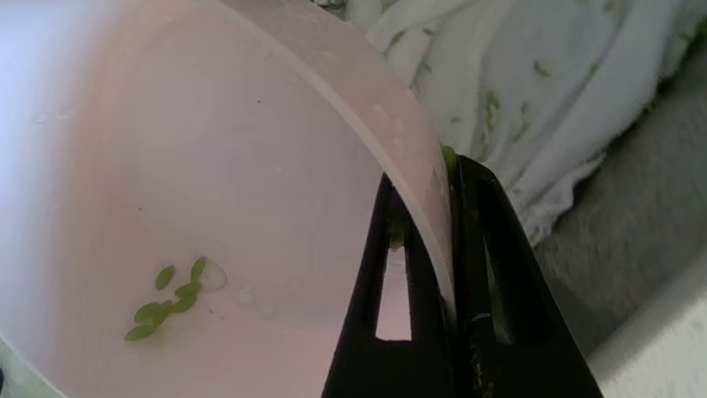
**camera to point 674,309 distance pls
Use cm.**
21.7

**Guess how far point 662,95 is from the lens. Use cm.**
36.5

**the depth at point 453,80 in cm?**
42.8

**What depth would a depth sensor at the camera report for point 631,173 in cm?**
36.8

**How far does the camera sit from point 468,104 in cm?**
42.9

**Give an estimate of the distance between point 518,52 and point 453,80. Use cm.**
5.4

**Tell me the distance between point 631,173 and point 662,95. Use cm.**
5.8

